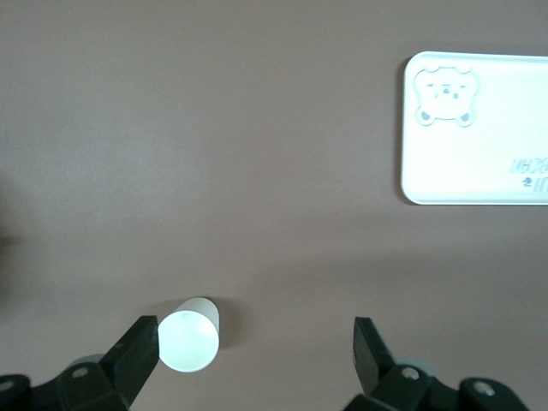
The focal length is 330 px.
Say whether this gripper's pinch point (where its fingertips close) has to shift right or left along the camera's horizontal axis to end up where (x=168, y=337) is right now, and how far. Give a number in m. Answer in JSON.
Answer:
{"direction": "left", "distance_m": 0.119}

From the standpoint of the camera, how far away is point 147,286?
18.67 inches

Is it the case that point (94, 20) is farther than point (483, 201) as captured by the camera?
No

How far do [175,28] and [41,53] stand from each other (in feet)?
0.59

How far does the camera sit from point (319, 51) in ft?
1.56

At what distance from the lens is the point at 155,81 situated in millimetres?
458

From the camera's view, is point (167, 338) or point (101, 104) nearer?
point (167, 338)

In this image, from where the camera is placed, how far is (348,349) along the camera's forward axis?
504 mm

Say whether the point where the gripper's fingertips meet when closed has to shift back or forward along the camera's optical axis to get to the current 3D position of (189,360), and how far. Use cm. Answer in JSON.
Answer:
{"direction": "forward", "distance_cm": 23.2}

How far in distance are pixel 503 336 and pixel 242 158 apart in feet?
1.63

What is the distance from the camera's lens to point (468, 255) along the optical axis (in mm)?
512

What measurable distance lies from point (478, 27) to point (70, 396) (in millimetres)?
627

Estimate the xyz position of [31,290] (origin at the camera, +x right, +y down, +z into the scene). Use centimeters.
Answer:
(-34.4, 11.4, 46.1)

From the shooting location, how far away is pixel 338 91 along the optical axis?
48.0 cm

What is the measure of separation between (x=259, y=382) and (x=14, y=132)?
1.621 ft

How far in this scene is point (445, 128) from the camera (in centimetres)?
49.4

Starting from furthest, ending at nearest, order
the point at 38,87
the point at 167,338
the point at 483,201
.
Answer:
the point at 483,201 → the point at 38,87 → the point at 167,338

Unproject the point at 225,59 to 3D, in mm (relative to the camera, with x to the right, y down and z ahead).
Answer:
(-72, -210, 464)

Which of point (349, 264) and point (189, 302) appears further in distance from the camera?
point (349, 264)

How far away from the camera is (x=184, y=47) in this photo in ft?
1.50

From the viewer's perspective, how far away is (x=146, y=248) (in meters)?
0.47

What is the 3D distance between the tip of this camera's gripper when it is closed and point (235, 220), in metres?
0.32

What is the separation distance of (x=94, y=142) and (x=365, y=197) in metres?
0.39

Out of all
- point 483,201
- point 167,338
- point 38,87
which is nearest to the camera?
point 167,338

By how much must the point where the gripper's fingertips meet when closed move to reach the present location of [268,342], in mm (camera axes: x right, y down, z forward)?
(-2, 137, 329)

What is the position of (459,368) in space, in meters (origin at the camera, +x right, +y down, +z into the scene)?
(0.290, 0.253, 0.522)

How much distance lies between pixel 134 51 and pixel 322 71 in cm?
26.3
